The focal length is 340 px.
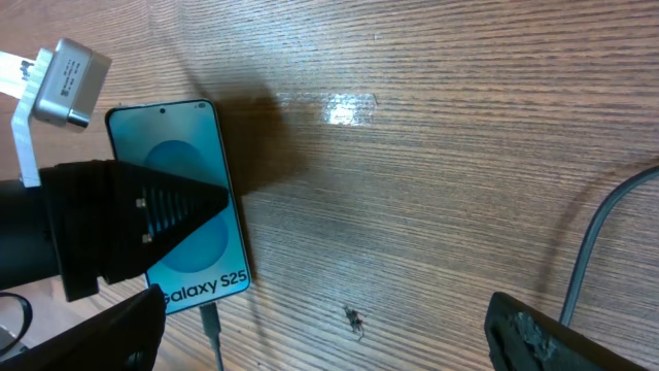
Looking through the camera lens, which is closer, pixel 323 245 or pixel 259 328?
pixel 323 245

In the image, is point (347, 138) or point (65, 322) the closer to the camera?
point (347, 138)

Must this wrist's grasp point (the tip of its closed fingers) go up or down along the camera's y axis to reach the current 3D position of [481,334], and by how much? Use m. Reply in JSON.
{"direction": "down", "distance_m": 0.046}

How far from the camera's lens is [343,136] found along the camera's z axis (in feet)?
0.643

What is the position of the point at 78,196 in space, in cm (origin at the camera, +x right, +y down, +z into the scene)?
(-12.3, 0.6, 16.4)

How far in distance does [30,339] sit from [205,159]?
608 mm

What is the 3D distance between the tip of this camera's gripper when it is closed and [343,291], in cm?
12.9

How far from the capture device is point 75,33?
0.313 metres

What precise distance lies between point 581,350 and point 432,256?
12.2cm

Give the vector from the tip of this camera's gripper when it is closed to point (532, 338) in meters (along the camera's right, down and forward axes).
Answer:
(0.046, 0.000, -0.021)

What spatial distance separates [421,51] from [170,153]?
16.6cm

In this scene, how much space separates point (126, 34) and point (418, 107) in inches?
9.99

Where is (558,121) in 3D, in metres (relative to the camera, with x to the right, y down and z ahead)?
(0.101, -0.027, 0.144)

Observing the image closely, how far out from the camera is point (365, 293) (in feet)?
0.690

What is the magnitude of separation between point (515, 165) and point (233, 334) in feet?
0.832

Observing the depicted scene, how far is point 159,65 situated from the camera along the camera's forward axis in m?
0.263

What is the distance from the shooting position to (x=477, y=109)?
15.9cm

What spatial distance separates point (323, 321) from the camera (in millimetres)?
232

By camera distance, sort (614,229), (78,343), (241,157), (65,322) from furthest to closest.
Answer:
1. (65,322)
2. (241,157)
3. (614,229)
4. (78,343)

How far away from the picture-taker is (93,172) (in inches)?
6.72

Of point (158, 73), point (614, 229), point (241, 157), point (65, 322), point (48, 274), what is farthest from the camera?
point (65, 322)

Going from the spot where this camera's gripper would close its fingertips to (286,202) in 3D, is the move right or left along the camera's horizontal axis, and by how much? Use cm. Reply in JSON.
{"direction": "left", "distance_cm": 2.7}

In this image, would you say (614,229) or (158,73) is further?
(158,73)

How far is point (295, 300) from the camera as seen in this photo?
0.793 feet

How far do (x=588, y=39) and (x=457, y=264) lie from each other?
4.57 inches

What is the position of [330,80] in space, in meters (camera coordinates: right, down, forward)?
(0.002, -0.060, 0.193)

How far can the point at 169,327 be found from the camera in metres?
0.335
